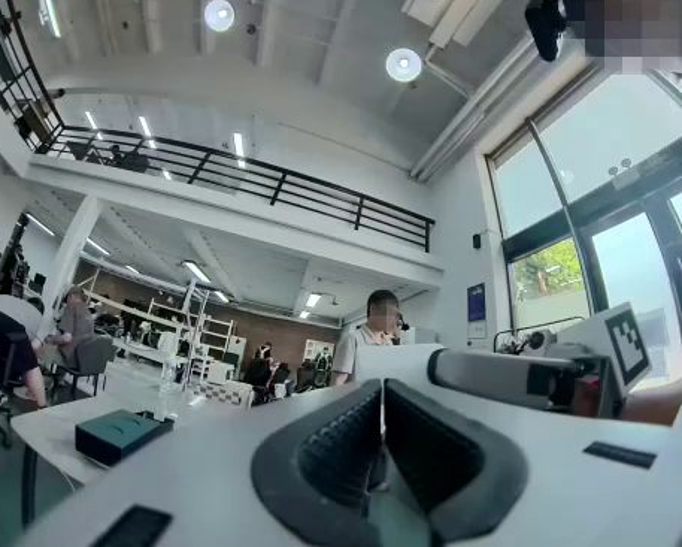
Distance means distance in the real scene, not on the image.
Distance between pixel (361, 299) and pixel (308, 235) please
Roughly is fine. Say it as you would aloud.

nine feet

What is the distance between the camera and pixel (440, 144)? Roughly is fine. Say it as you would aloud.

eleven feet

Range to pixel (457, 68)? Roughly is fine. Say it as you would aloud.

eight feet

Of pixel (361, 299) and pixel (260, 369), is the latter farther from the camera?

no

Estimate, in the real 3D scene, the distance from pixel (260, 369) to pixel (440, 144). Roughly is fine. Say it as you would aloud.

sixteen feet

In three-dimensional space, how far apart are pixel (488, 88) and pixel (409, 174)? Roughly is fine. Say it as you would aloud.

seven feet

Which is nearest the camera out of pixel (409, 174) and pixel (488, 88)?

pixel (488, 88)

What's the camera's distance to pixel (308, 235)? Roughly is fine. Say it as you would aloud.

nine feet

